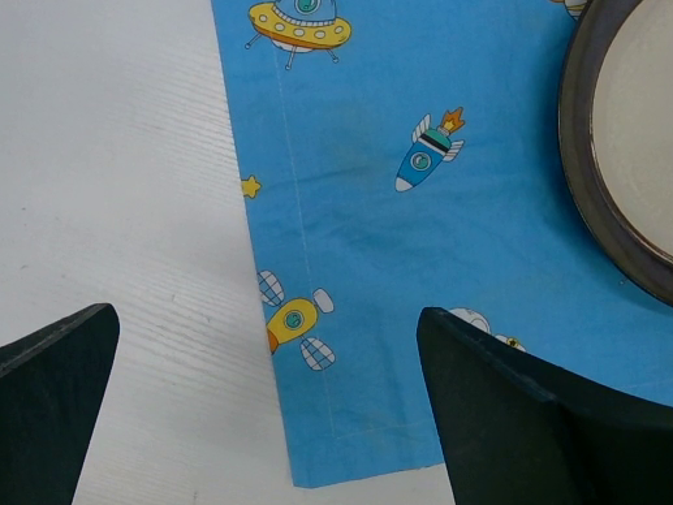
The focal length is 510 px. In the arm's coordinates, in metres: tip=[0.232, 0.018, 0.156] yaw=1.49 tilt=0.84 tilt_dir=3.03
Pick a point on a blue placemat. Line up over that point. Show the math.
Blue placemat: pixel (391, 83)
Going straight down, the gripper lands at: (269, 276)
Offset right in the picture ≈ 0.069 m
Offset up in the picture ≈ 0.108 m
Picture right, in the arm's axes = (cos(yaw), sin(yaw)) = (cos(1.49), sin(1.49)) = (0.081, 0.997)
Picture up, in the arm's axes = (-sin(yaw), cos(yaw)) = (-0.997, 0.081)
Move = offset right × picture right + offset up × picture up = 0.069 × (0.081, 0.997) + 0.108 × (-0.997, 0.081) = (-0.102, 0.078) m
Goal = tip + move = (0.232, 0.018) + (-0.102, 0.078) = (0.130, 0.096) m
Distance to move = √((-0.102)² + 0.078²) = 0.128 m
Lined up before the move (within 0.02 m)? 0.128 ≥ 0.02, so no
